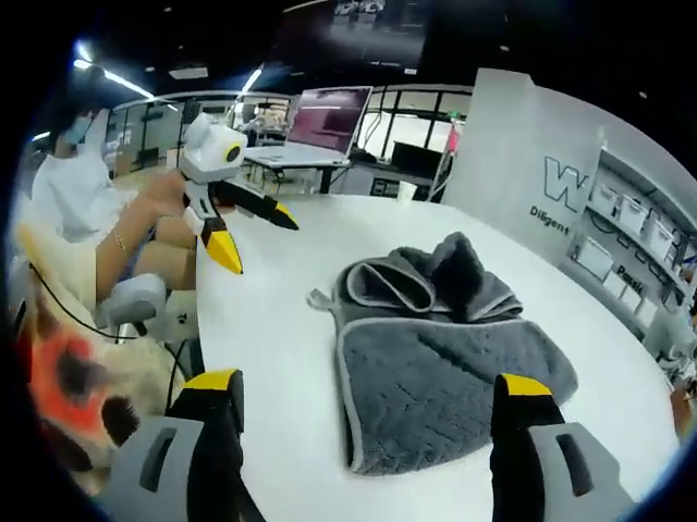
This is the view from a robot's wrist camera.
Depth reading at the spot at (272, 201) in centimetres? Around 30.9 cm.
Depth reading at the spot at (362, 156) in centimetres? Around 259.5 cm.
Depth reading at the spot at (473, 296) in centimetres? Around 28.1 cm.
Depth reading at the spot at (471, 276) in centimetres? Around 28.5 cm.
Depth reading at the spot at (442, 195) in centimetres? Around 267.9 cm.
